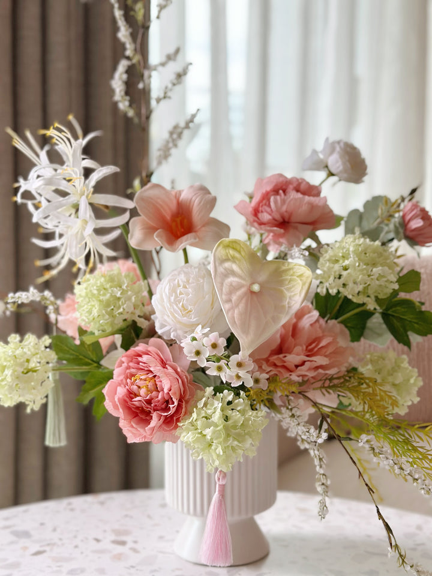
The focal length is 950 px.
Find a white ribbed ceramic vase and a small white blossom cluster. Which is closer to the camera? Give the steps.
White ribbed ceramic vase: at (238, 497), depth ~ 115.6 cm
Small white blossom cluster: at (311, 444), depth ~ 104.0 cm
Comparison: 104.0 < 115.6
Answer: small white blossom cluster
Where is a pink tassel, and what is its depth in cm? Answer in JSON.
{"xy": [217, 528], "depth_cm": 104.6}
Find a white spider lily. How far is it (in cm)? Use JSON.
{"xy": [68, 199], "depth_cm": 108.8}
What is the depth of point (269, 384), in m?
1.055
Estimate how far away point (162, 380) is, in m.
1.013
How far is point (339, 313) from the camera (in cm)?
114.4
